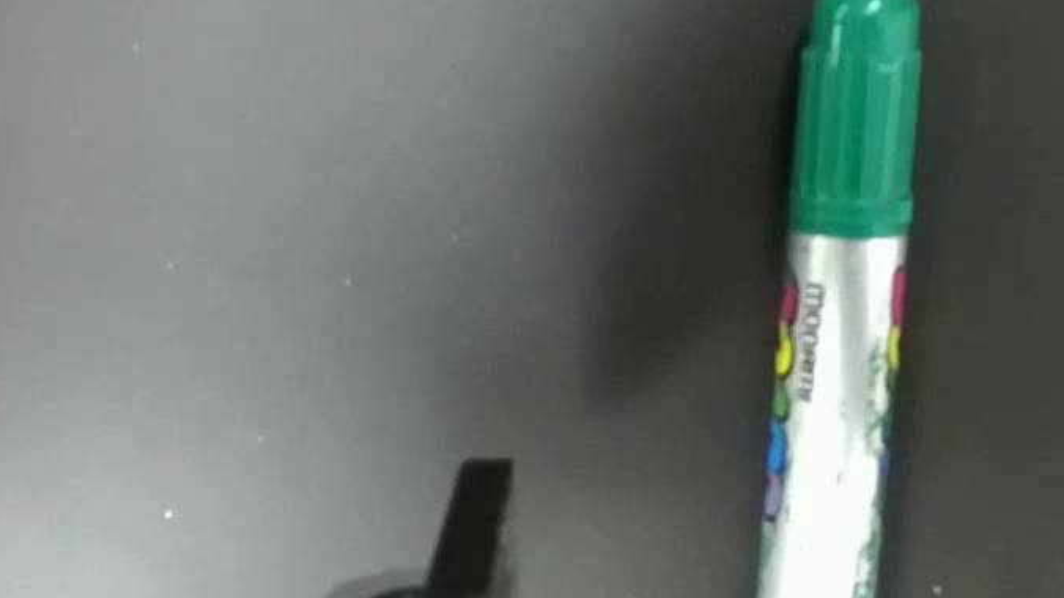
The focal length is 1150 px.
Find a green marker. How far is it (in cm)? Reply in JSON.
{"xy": [839, 362], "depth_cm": 16.7}
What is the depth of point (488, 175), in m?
0.17
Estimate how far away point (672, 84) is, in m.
0.17
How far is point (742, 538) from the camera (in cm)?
19.6
